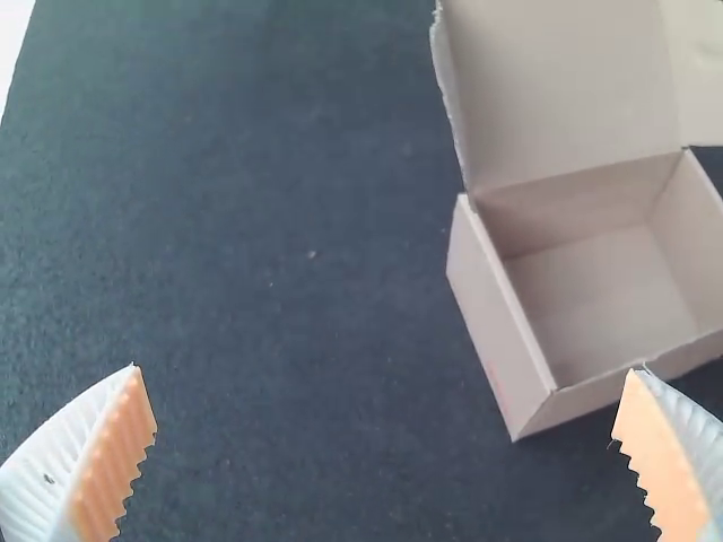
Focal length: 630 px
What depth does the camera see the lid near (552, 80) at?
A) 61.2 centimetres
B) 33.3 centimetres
B) 33.3 centimetres
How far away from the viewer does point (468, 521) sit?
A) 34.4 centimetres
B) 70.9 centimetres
A) 34.4 centimetres
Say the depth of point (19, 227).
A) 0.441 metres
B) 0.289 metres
A) 0.441 metres
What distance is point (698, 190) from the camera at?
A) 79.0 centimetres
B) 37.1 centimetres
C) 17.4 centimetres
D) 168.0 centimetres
B) 37.1 centimetres
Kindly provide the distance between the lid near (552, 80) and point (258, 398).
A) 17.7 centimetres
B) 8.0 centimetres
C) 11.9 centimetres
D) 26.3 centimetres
D) 26.3 centimetres
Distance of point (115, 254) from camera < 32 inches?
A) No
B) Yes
B) Yes
